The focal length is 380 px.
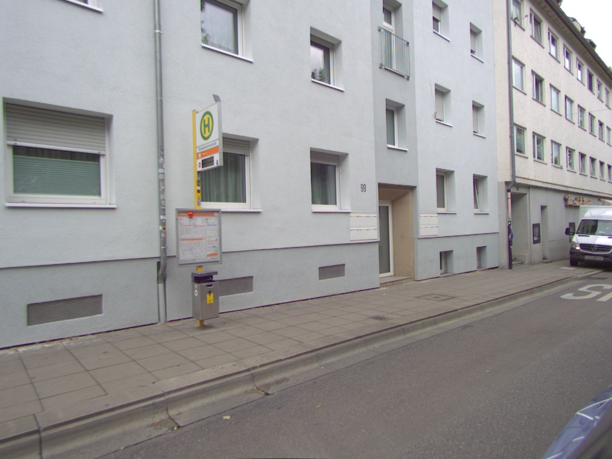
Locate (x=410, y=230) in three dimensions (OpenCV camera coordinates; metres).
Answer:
(3.17, 0.03, 11.82)

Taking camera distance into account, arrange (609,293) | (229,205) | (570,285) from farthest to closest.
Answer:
(570,285), (609,293), (229,205)

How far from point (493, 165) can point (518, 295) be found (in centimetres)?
752

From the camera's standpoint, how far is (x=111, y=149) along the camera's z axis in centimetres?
582

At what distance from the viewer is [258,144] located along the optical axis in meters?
7.69

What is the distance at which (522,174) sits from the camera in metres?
16.8

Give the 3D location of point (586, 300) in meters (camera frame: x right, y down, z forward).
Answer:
(6.39, 1.57, 9.10)

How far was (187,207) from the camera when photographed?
6533 mm

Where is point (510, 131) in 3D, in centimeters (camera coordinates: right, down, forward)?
(820, -382, 1575)

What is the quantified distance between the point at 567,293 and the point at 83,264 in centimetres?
1130

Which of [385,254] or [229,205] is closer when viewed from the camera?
[229,205]

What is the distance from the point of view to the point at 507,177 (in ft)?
52.1

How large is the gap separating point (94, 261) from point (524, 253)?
1770 cm

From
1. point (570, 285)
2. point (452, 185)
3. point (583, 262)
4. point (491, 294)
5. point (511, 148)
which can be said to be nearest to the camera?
point (491, 294)

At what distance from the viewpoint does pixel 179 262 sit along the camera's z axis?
19.2 ft

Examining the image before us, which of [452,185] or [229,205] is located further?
[452,185]

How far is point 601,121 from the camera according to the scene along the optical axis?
27466 millimetres

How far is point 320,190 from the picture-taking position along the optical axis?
988cm

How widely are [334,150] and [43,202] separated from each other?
6.19m

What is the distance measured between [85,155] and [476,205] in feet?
43.2

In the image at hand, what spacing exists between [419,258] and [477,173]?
5.25 m

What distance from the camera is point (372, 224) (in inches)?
399

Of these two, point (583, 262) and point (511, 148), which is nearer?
point (511, 148)
